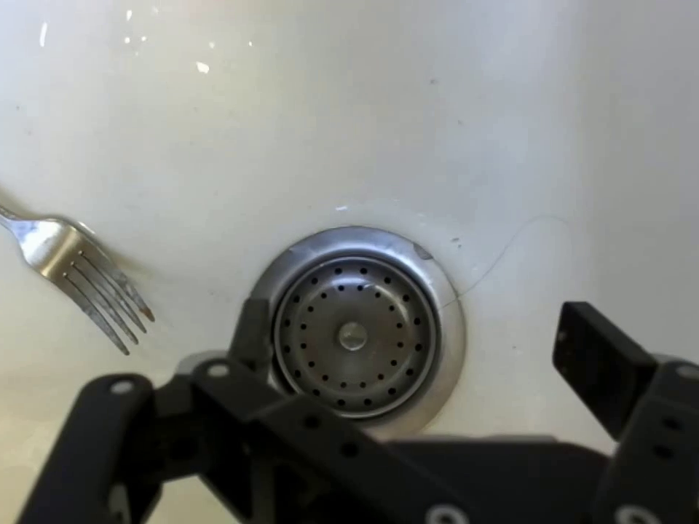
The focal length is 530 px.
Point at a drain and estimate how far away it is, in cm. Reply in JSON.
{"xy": [451, 342], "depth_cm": 26.6}
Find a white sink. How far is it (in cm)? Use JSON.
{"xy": [313, 131], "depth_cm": 25.0}
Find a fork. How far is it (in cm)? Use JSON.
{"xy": [49, 247], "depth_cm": 24.3}
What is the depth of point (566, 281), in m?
0.264
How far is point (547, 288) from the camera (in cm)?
26.4
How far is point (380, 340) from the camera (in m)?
0.266
